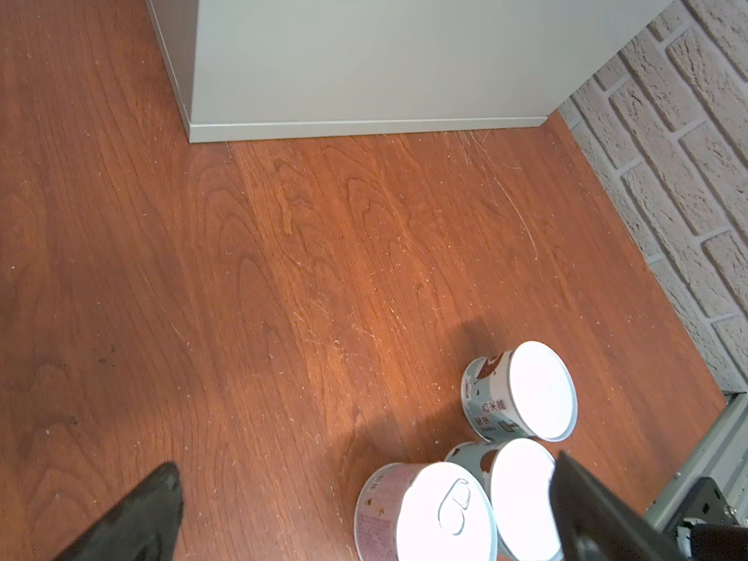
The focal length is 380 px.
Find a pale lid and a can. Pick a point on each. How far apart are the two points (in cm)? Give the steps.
Pale lid: at (524, 466), depth ≈ 27.4 cm
Can: at (424, 510), depth ≈ 23.2 cm
Offset in the image plane ≈ 8.0 cm
Depth offset = 27.4 - 23.2 = 4.2 cm
Straight-line distance = √(offset in the image plane² + depth offset²) = √(8.0² + 4.2²) = 9.0 cm
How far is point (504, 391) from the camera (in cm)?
30.2
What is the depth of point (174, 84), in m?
0.328
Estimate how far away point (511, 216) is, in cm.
48.7
